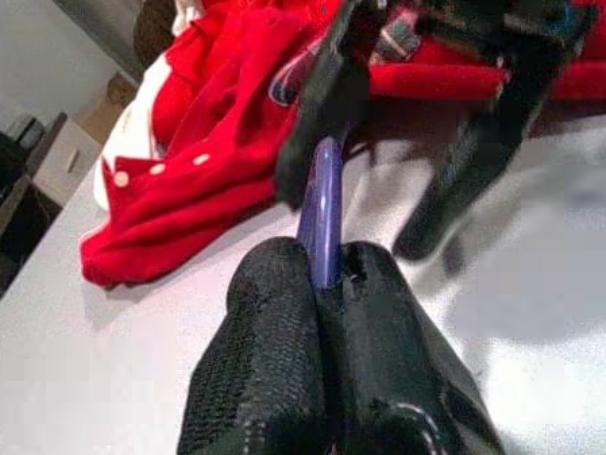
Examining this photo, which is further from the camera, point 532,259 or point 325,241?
point 532,259

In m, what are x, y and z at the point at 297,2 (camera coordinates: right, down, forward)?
(-0.006, -0.196, 0.477)

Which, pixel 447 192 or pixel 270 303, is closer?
pixel 270 303

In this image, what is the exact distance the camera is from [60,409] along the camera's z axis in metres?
0.376

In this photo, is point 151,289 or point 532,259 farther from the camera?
point 151,289

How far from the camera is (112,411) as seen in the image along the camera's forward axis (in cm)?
32.7

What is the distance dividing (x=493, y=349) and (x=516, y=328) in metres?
0.010

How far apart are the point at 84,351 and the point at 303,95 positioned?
298 millimetres

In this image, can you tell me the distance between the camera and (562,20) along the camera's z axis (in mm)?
166

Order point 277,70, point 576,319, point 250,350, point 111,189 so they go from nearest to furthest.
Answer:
point 250,350 → point 576,319 → point 277,70 → point 111,189

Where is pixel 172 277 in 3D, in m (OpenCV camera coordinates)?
(-0.094, 0.036, 0.387)

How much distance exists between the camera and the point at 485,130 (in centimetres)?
17.8

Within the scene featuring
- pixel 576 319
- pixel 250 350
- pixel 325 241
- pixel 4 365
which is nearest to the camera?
pixel 250 350

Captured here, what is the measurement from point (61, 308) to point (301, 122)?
388 mm

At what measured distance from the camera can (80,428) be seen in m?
0.340

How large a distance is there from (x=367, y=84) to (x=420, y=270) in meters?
0.080

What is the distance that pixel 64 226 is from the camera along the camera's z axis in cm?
68.2

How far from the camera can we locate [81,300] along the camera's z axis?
47.9cm

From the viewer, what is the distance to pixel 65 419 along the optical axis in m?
0.362

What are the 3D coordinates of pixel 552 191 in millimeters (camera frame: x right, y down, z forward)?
(95, -14, 217)

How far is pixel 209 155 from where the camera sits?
1.166ft

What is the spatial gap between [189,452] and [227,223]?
31.4 centimetres

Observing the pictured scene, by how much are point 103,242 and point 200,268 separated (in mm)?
121
